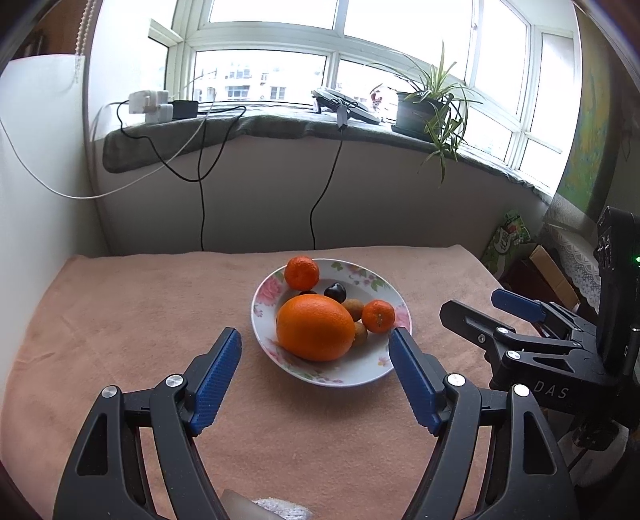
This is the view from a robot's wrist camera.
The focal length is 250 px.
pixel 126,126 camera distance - 13.1 in
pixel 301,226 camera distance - 20.7 in
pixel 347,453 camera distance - 6.5 in
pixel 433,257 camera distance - 17.3 in
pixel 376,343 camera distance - 10.1 in
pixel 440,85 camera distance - 17.8 in
